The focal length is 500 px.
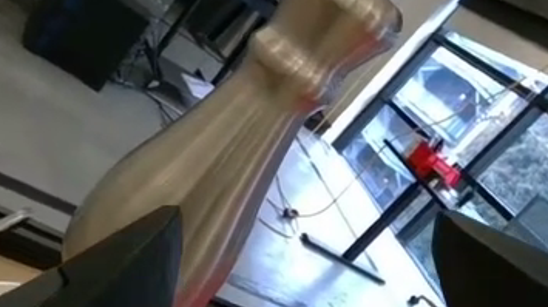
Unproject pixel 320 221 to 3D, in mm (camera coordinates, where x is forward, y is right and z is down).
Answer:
(3385, 307, 454)

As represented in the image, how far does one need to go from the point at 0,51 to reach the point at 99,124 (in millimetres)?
551

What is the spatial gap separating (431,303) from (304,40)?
3671 millimetres

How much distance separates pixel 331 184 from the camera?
13.682ft

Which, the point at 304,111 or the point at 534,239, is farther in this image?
the point at 534,239

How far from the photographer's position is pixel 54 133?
2.052 metres

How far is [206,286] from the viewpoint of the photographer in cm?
17.8

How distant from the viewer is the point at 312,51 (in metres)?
0.154

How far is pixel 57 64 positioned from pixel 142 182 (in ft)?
8.605

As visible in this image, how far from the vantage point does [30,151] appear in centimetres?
183.8

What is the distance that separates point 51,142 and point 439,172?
6.248ft

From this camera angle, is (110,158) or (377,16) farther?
(110,158)

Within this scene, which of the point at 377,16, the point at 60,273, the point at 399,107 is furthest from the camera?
the point at 399,107

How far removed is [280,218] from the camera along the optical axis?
118.01 inches

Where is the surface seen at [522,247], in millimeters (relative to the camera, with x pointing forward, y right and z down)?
(86, 42, 16)

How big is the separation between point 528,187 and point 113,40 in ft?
10.412

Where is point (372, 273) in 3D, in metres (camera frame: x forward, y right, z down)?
(3.311, 0.644, 0.787)

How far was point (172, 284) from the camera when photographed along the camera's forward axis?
10.0 centimetres

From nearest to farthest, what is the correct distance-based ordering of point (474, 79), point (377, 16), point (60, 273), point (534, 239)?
point (60, 273) < point (377, 16) < point (534, 239) < point (474, 79)

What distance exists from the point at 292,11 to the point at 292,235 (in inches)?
111.63

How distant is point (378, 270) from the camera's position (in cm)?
342.4

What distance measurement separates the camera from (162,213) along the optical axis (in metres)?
0.101

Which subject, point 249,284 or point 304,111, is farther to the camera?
point 249,284
